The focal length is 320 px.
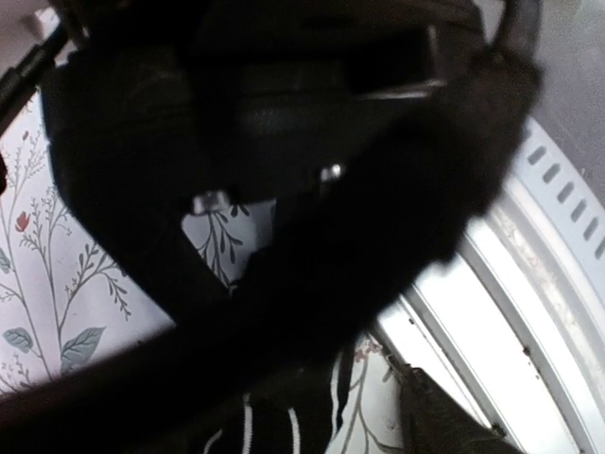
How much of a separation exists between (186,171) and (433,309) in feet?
0.313

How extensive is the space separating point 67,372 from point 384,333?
0.409 ft

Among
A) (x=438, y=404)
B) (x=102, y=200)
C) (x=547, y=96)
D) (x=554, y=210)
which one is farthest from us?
(x=547, y=96)

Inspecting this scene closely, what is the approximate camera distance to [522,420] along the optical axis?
8.5 cm

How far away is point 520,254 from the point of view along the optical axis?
0.106m

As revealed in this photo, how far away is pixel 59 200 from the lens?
12.4 cm

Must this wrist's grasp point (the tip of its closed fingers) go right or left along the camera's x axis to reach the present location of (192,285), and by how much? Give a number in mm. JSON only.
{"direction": "left", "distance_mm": 19}

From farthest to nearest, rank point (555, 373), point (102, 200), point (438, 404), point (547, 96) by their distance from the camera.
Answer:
point (547, 96)
point (555, 373)
point (438, 404)
point (102, 200)

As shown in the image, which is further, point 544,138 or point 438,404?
point 544,138

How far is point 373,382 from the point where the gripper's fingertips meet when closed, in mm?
24

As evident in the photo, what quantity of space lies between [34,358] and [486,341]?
0.184m

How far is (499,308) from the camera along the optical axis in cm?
10.1

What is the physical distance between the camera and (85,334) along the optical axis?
10.3 centimetres

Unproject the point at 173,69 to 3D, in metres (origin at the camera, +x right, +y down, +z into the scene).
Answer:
(-0.015, -0.019, 0.034)

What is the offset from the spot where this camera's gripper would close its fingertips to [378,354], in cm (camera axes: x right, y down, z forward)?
(2.6, -0.8, 0.5)

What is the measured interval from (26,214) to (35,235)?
0.016 m

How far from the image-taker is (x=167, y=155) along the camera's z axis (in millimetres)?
37

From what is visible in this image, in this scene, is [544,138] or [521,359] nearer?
[521,359]

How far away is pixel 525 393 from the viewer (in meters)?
0.089

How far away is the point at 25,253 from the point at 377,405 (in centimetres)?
16.6

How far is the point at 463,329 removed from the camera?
99 mm

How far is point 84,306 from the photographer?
107 millimetres

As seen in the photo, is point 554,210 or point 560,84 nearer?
point 554,210

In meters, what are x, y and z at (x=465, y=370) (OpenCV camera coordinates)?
(0.058, 0.052, 0.095)

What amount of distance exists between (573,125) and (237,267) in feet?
0.601

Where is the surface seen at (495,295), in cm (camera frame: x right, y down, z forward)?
(7.3, 2.7, 10.3)

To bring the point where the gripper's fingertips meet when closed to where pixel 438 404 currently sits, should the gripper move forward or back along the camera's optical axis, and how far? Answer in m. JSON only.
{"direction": "back", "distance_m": 0.025}
